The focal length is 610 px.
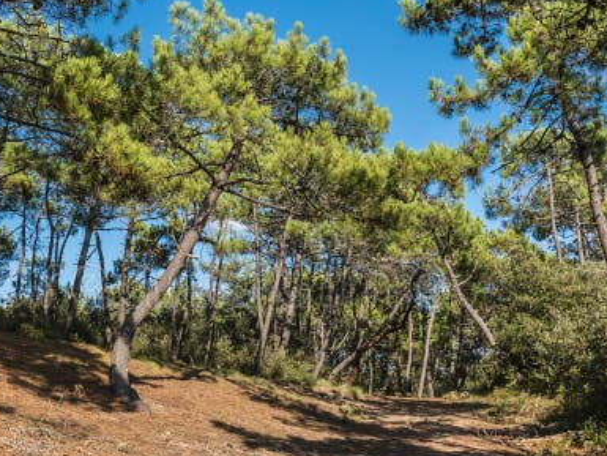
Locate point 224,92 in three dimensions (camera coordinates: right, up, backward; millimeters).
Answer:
(-1467, 2420, -11004)

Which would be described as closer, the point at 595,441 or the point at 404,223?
the point at 595,441

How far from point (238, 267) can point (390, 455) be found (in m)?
22.7

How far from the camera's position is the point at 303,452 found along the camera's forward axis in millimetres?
10375

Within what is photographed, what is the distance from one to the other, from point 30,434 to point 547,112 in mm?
9304

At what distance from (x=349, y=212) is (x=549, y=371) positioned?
547cm

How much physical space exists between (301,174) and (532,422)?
8221 mm

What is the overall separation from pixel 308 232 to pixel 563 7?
1496 centimetres

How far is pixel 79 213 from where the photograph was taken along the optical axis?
21.9m

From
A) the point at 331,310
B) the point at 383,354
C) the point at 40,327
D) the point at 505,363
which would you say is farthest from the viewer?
the point at 383,354

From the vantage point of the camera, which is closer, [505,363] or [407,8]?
[407,8]

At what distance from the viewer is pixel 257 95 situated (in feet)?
39.8

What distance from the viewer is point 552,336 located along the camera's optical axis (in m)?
12.2

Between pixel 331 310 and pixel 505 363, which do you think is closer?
pixel 505 363

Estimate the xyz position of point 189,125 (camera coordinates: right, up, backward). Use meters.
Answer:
(-2.08, 1.82, -10.86)

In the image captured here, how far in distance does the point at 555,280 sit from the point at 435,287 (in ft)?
29.9

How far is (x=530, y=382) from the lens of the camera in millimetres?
19754

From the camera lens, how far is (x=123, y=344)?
1062 cm

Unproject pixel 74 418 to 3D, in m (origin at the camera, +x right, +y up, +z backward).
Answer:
(-3.25, -2.71, -8.16)

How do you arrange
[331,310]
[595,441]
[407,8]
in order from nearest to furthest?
[407,8] → [595,441] → [331,310]

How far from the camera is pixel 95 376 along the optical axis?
11202 millimetres

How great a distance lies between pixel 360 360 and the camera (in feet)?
125

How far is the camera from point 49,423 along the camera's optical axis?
753 cm
